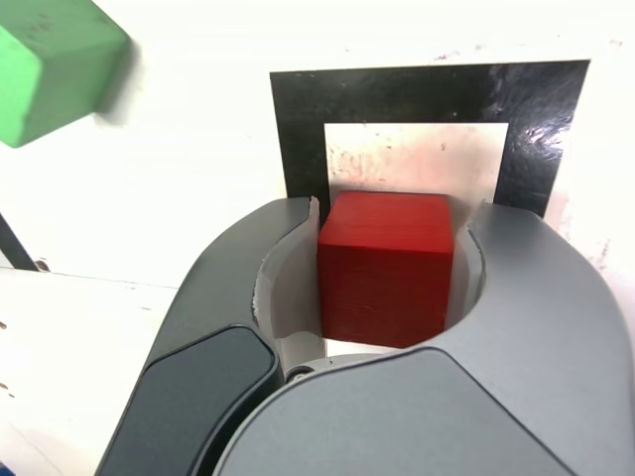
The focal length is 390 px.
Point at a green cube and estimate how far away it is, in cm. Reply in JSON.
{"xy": [63, 49], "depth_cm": 11.4}
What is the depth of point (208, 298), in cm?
8.2
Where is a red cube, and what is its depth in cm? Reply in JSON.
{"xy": [384, 243], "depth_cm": 11.4}
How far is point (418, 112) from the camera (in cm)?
12.9
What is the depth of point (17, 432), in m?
0.437
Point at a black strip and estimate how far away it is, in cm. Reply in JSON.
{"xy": [532, 96], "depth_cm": 11.8}
